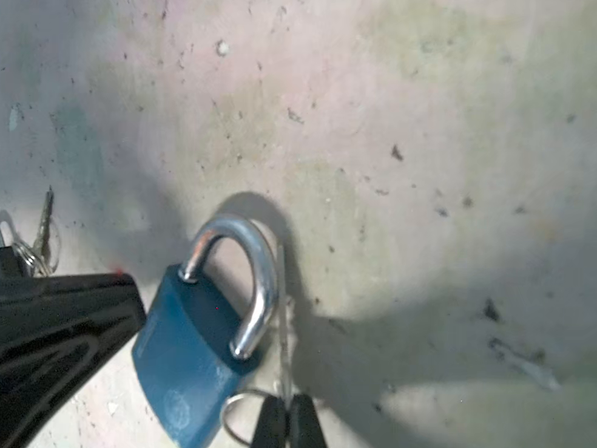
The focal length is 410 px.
Q1. Do you think the blue padlock at 194,354 is narrow enough for the gripper fingers if they open to 7 cm? Return a boolean.
A1. true

Q2. Tell me which way the blue padlock at 194,354 should move sideways to be centred in the frame.
A2. right

